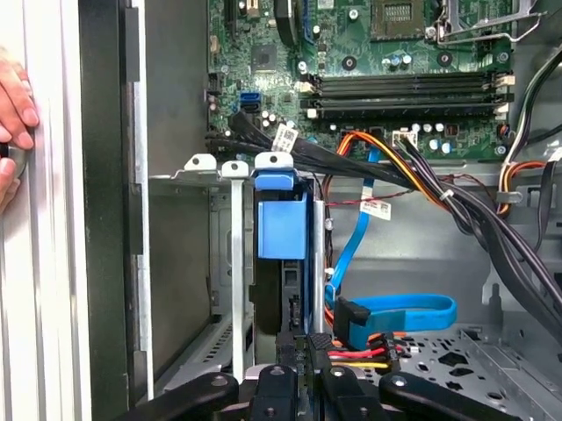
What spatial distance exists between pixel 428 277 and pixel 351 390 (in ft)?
0.761

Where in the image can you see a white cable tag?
[285,137]

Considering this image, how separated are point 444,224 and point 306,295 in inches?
7.38

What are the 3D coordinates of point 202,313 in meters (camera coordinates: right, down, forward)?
(-0.063, 0.082, 0.289)

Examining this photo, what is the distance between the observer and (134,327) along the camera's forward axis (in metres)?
0.156

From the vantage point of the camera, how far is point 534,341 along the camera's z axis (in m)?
0.247

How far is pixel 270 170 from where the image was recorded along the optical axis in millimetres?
158

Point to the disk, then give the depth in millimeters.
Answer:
(281, 224), 157 millimeters

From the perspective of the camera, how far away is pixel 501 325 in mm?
293

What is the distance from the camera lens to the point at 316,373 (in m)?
0.119

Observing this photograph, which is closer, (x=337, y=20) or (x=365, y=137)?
(x=365, y=137)

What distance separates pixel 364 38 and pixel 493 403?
27.3 centimetres

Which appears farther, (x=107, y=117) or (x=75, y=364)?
(x=75, y=364)

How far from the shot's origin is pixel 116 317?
152 millimetres

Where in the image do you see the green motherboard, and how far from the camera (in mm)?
(351,53), 285 mm

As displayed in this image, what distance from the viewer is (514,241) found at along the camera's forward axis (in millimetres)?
207

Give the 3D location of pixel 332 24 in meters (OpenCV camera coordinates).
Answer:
(0.044, -0.157, 0.286)

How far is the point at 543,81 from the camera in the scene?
0.262m

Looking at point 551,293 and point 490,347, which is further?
point 490,347

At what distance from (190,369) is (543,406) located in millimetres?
198
